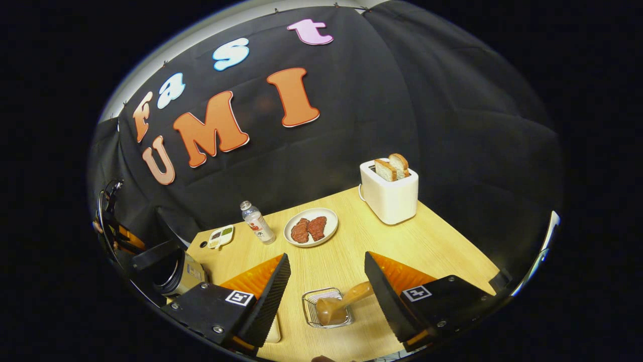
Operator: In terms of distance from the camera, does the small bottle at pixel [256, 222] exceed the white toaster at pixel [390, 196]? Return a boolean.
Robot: true
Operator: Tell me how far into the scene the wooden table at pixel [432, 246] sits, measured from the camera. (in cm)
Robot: approximately 32.1 cm
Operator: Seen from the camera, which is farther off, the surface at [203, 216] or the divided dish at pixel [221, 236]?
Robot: the surface at [203, 216]
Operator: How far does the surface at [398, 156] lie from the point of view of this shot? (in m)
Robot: approximately 0.433 m
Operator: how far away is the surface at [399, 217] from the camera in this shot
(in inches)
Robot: approximately 17.0 in
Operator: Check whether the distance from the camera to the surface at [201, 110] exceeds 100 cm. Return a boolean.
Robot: false
